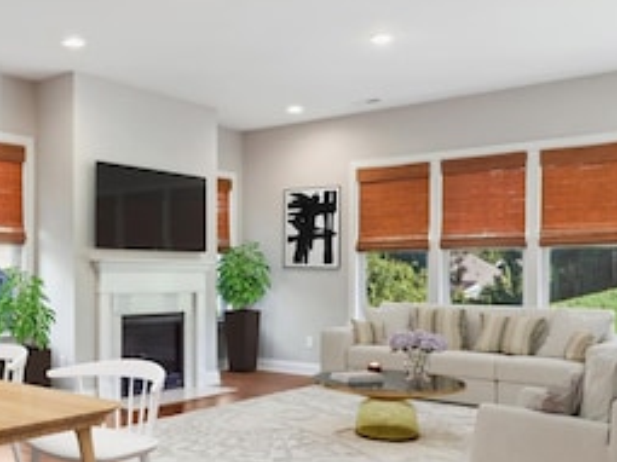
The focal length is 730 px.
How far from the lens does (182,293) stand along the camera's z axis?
276 inches

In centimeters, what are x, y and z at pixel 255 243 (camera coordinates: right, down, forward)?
(-68, 15, 871)

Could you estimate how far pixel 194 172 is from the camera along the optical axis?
7235mm

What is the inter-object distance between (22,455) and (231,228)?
4.84 m

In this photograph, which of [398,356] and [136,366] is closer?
[136,366]

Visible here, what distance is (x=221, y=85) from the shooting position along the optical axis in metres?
6.67

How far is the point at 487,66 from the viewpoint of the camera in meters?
6.46

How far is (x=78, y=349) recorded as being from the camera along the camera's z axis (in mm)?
5829

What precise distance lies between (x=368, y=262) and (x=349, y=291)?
38 centimetres

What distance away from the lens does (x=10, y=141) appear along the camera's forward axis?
5.94 meters

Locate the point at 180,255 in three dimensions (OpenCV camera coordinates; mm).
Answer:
(-1276, 239, 7038)

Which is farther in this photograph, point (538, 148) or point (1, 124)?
point (538, 148)

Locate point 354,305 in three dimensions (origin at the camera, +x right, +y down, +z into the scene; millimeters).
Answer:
(440, 819, 8123)

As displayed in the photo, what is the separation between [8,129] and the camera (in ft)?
19.5

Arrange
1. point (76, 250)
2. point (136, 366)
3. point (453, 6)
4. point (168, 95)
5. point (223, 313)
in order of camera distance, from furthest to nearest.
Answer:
point (223, 313)
point (168, 95)
point (76, 250)
point (453, 6)
point (136, 366)

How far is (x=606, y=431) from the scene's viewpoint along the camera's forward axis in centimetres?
328

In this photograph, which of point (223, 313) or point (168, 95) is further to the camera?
point (223, 313)

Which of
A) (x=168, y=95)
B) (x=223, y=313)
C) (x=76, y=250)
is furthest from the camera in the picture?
(x=223, y=313)

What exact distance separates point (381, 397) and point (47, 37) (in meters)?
3.38

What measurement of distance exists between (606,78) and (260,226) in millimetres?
3823

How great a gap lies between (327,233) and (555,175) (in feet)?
7.75

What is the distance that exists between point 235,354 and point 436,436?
11.6 feet

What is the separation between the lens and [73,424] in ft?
7.62
